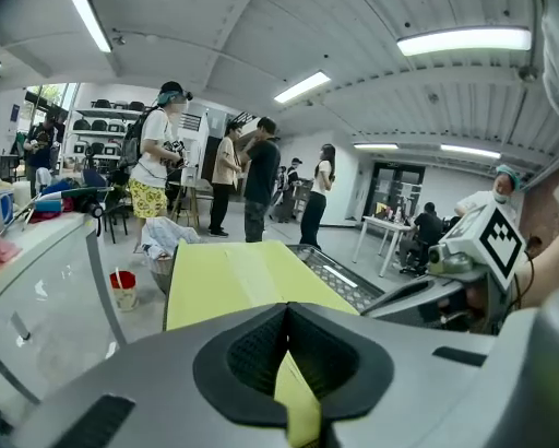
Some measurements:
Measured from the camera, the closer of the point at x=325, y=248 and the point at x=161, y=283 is the point at x=161, y=283.
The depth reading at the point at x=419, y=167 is 3.86 m.
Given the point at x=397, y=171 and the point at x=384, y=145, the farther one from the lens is the point at x=397, y=171.
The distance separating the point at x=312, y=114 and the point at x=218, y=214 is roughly 3.15 m.
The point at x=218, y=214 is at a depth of 2.38 m.
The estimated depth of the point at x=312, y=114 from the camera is 3.42 m.
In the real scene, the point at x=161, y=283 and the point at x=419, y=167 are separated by 6.12 m, point to point.
